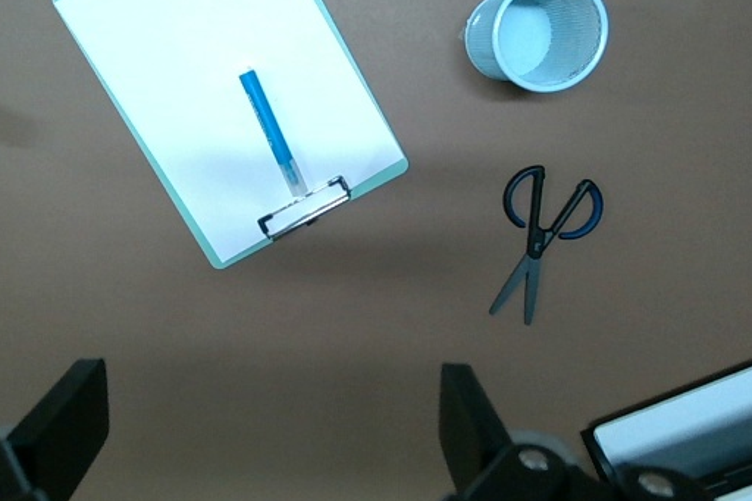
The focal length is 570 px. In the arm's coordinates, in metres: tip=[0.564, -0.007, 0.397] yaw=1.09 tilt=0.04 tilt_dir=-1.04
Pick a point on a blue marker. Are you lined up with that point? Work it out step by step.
Blue marker: at (248, 80)
Going straight down, the gripper lands at: (310, 171)
Error right in the image ≈ -0.056 m
Error up in the image ≈ 0.088 m
Image right, in the arm's axes = (cos(yaw), sin(yaw)) = (cos(1.09), sin(1.09)) = (0.462, 0.887)
Image up, in the arm's axes = (-sin(yaw), cos(yaw)) = (-0.887, 0.462)
Move = error right * image right + error up * image up = -0.056 * (0.462, 0.887) + 0.088 * (-0.887, 0.462) = (-0.104, -0.009) m
Goal = tip + move = (0.564, -0.007) + (-0.104, -0.009) = (0.460, -0.016) m
Length of the move = sqrt((-0.104)^2 + (-0.009)^2) = 0.104 m
Lined up (within 0.02 m)? 0.104 >= 0.02, so no
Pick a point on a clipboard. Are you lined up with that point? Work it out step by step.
Clipboard: at (210, 0)
Going straight down, the gripper lands at: (310, 171)
Error right in the image ≈ -0.091 m
Error up in the image ≈ 0.162 m
Image right, in the arm's axes = (cos(yaw), sin(yaw)) = (cos(1.09), sin(1.09)) = (0.462, 0.887)
Image up, in the arm's axes = (-sin(yaw), cos(yaw)) = (-0.887, 0.462)
Move = error right * image right + error up * image up = -0.091 * (0.462, 0.887) + 0.162 * (-0.887, 0.462) = (-0.186, -0.006) m
Goal = tip + move = (0.564, -0.007) + (-0.186, -0.006) = (0.378, -0.013) m
Length of the move = sqrt((-0.186)^2 + (-0.006)^2) = 0.186 m
Lined up (within 0.02 m)? 0.186 >= 0.02, so no
